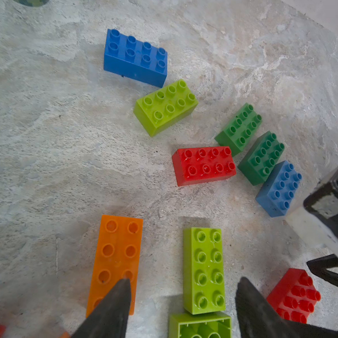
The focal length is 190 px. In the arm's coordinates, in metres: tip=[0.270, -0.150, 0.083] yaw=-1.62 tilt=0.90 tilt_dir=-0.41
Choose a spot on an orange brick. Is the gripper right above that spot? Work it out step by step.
Orange brick: at (117, 254)
Spot straight below the gripper: (148, 271)
Gap right in the picture ≈ -0.028 m
Gap up in the picture ≈ 0.013 m
Picture right, in the arm's axes = (cos(yaw), sin(yaw)) = (cos(-1.62), sin(-1.62)) = (-0.049, -0.999)
Picture up, in the arm's axes = (-sin(yaw), cos(yaw)) = (0.999, -0.049)
Move = gap right · picture right + gap up · picture up = -0.028 · (-0.049, -0.999) + 0.013 · (0.999, -0.049) = (0.014, 0.027) m
Goal = tip + move = (0.270, -0.150) + (0.014, 0.027) = (0.284, -0.123) m
Length of the move = √(0.014² + 0.027²) = 0.030 m
Lined up (within 0.02 m)? 0.030 ≥ 0.02, so no
